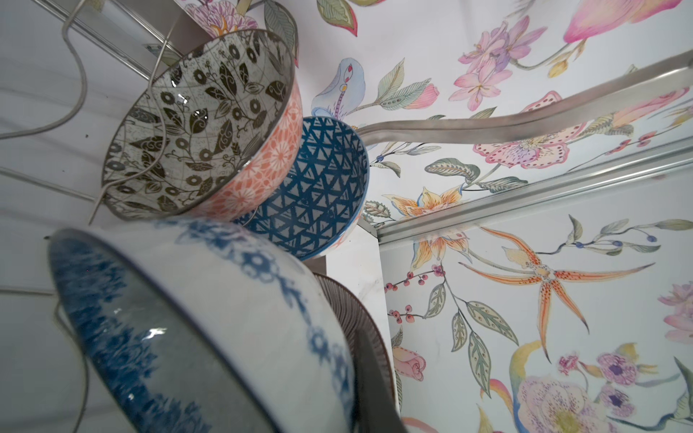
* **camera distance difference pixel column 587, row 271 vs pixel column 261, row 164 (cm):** 29
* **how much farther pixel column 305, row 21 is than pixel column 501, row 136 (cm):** 5
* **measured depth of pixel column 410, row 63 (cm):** 27
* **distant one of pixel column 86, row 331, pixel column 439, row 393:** pixel column 439, row 393
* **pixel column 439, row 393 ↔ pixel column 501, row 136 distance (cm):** 46
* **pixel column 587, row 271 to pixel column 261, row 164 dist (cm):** 54
